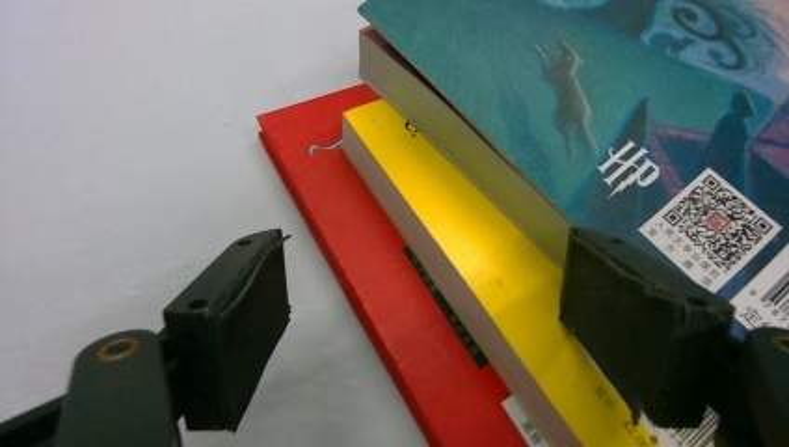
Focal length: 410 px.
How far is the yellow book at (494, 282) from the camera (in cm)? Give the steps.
True size ≈ 2.9 cm
Edge pixels: (453, 309), (541, 254)
Size in the image = √((541 - 453)² + (309 - 254)²) = 104 px
Distance from the camera = focal length · true size / size in the image = 410 · 2.9 / 104 = 11.4 cm
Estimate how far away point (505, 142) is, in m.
0.108
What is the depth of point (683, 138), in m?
0.108
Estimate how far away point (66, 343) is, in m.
0.114
